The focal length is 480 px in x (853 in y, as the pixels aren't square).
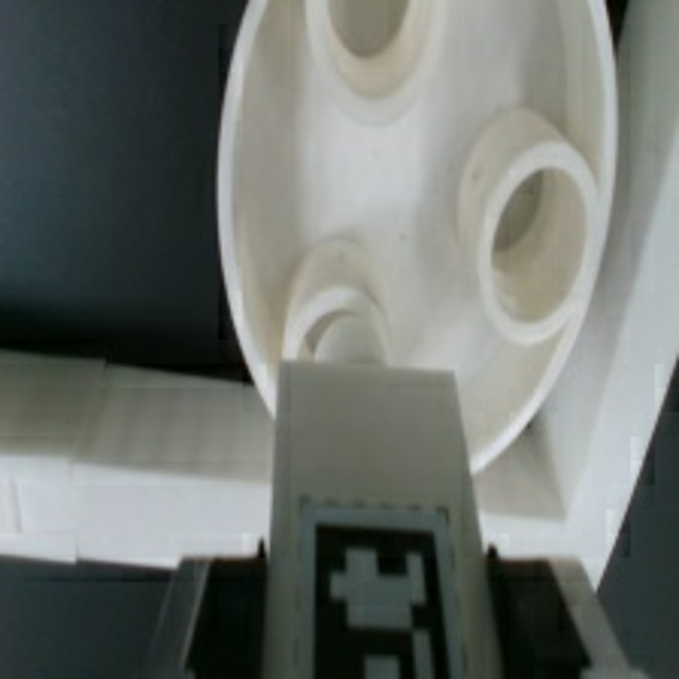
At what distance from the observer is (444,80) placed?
14.0 cm

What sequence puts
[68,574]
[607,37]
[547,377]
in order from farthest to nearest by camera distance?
[68,574], [547,377], [607,37]

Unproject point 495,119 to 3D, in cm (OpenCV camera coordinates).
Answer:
(4.5, -3.6, 14.4)

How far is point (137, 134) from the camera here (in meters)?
0.139

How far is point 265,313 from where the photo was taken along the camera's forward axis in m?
0.149

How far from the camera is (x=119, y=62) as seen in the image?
13.4 centimetres

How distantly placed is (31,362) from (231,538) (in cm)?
7.3

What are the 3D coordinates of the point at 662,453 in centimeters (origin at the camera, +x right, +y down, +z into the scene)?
(12.6, 2.6, 18.9)

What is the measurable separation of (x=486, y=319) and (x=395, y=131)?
5.0 centimetres

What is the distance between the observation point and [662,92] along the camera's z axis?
12.4cm

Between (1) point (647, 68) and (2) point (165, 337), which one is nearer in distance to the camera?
(1) point (647, 68)

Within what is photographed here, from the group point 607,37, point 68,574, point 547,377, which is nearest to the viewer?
point 607,37

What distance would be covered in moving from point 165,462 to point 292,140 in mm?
67

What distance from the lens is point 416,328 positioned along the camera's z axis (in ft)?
0.534

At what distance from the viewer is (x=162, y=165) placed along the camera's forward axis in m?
0.143

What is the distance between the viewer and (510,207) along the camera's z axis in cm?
15.4

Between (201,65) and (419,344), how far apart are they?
0.085 metres

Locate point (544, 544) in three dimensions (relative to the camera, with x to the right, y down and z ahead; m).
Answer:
(0.067, 0.039, 0.160)

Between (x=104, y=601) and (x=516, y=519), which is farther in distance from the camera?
(x=104, y=601)

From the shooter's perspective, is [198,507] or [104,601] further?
[104,601]

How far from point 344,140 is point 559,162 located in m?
0.062

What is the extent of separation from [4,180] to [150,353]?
0.161ft

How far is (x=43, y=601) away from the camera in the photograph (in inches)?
7.17
